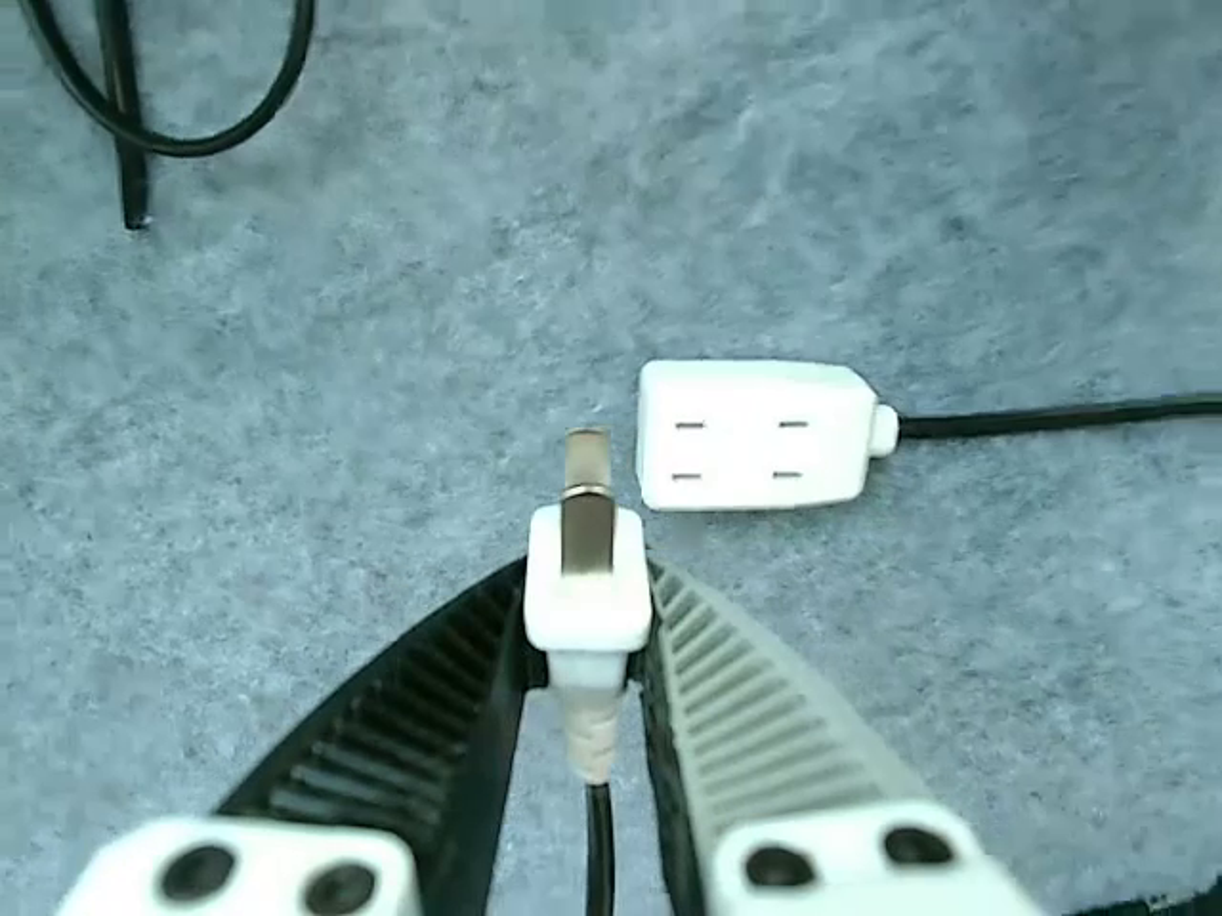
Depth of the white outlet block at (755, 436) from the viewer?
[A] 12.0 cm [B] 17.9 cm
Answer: [B]
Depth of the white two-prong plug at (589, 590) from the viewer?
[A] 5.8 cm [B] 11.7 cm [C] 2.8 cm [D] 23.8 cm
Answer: [B]
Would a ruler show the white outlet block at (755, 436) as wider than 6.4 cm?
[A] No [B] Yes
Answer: [A]
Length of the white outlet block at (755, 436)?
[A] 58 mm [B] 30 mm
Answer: [A]
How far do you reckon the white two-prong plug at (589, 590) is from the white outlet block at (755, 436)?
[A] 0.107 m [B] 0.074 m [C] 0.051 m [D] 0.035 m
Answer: [B]
